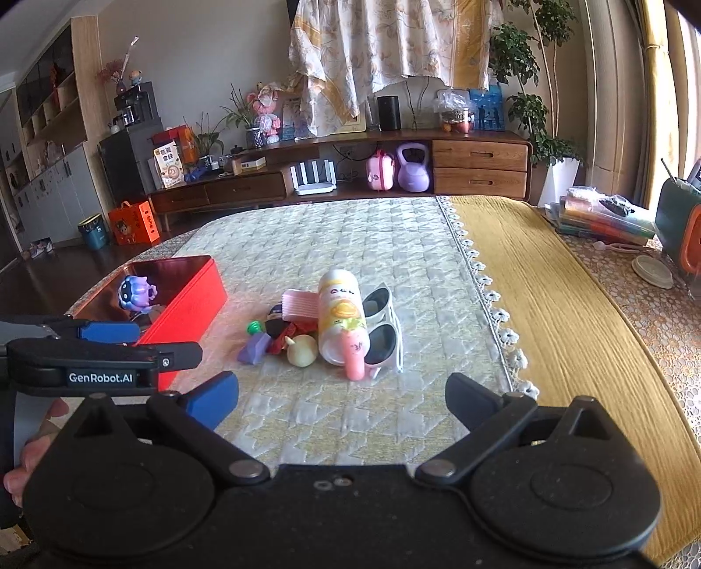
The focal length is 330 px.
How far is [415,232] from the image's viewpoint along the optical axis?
0.510 meters

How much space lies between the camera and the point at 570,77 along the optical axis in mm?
1104

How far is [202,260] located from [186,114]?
2.267 m

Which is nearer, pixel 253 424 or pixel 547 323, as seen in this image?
pixel 253 424

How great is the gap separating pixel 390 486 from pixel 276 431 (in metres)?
0.213

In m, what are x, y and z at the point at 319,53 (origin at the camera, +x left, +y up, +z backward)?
(0.137, 1.381, -1.452)

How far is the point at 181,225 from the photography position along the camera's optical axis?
88.23 inches

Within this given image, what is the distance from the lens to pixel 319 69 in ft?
4.876

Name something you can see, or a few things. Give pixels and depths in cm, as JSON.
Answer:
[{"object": "blue-purple spiky toy", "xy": [136, 293], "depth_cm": 38.0}, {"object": "yellow table runner", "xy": [548, 307], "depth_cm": 32.1}, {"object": "red tin box", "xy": [193, 302], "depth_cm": 34.5}, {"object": "white-yellow bottle", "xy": [342, 315], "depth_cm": 28.5}, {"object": "pink tube", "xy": [354, 355], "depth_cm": 26.4}]

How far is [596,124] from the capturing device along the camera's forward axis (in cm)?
111.6

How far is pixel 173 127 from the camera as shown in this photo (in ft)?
6.657

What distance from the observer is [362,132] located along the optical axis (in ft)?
5.632

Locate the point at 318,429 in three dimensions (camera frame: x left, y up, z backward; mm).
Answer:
(20, -102, -242)

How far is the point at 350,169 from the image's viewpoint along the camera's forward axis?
6.370 ft

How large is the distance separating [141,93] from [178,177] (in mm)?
836

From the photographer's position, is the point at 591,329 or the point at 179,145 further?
the point at 179,145

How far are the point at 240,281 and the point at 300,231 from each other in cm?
16.6

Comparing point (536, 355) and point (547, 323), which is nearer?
point (536, 355)
